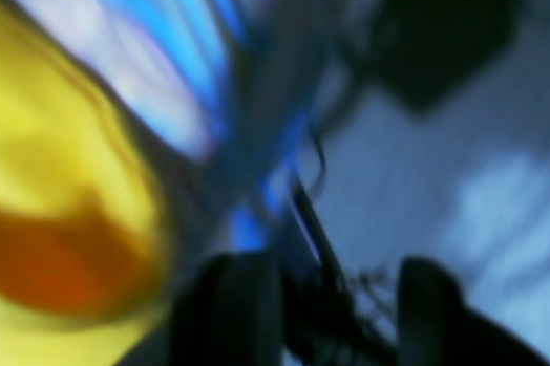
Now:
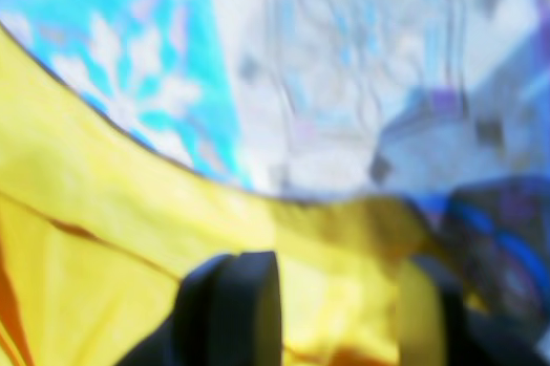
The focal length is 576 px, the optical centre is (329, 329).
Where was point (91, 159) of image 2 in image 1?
out of view
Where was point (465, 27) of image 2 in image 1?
out of view
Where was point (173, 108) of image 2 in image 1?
out of view
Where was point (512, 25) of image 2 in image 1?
out of view
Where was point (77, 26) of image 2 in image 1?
out of view
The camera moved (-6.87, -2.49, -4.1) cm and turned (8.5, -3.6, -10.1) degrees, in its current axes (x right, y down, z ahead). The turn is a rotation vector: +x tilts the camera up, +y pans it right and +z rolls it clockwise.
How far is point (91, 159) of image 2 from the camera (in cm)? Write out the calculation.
Same point in image 1: out of view, so can't triangulate
Depth ≈ 21.1 cm
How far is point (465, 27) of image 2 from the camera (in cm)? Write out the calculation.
Same point in image 1: out of view, so can't triangulate
Depth ≈ 16.0 cm
